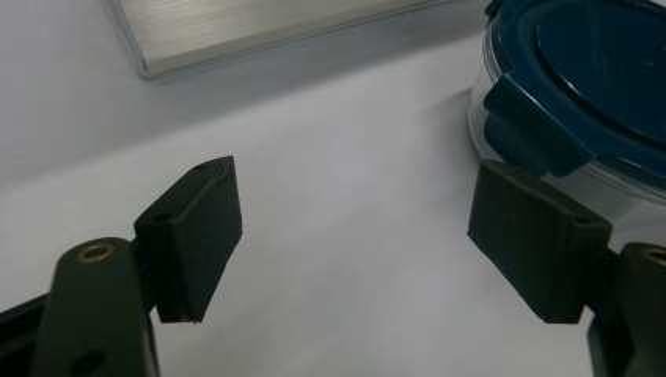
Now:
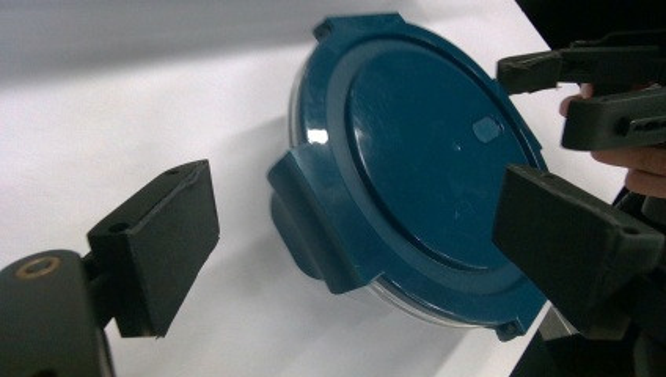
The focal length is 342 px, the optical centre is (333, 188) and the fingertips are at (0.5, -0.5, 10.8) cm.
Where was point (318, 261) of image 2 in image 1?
[541, 155]
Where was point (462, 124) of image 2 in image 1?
[650, 48]
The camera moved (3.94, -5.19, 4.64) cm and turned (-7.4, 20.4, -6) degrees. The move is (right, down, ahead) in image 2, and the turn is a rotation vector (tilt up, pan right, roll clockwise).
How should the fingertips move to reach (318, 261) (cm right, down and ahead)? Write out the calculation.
Same point in image 1: (541, 155)
Lens distortion: small
Corrected for the turn = (541, 155) rotated by (7.4, -20.4, 6) degrees = (405, 130)
Parallax in y = 130 - 261 = -131 px
Pixels from centre = 130 - 188 = -58 px
Depth = (focal length * move down - pixels from centre * move ahead) / parallax = (342 * (-5.19) - (-58) * 4.64) / (-131) = (-1774.98 - (-269.12)) / (-131) = -1505.86 / (-131) = 11.5 cm
Right of the camera = (x - centre x) * depth / focal length = (318 - 333) * 11.5 / 342 = -0.5 cm
Down from the camera = (y - centre y) * depth / focal length = (261 - 188) * 11.5 / 342 = 2.5 cm
Offset = (right, down, depth) - fingertips = (-0.5, 2.5, 11.5) - (0.5, -0.5, 10.8) = (-1.0, 3.0, 0.7) cm
Between the fingers? no
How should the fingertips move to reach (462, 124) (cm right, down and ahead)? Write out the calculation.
Same point in image 1: (650, 48)
Lens distortion: small
Corrected for the turn = (650, 48) rotated by (7.4, -20.4, 6) degrees = (495, 54)
Parallax in y = 54 - 124 = -70 px
Pixels from centre = 54 - 188 = -134 px
Depth = (focal length * move down - pixels from centre * move ahead) / parallax = (342 * (-5.19) - (-134) * 4.64) / (-70) = (-1774.98 - (-621.76)) / (-70) = -1153.22 / (-70) = 16.5 cm
Right of the camera = (x - centre x) * depth / focal length = (462 - 333) * 16.5 / 342 = 6.2 cm
Down from the camera = (y - centre y) * depth / focal length = (124 - 188) * 16.5 / 342 = -3.1 cm
Offset = (right, down, depth) - fingertips = (6.2, -3.1, 16.5) - (0.5, -0.5, 10.8) = (5.7, -2.6, 5.7) cm
Between the fingers? no
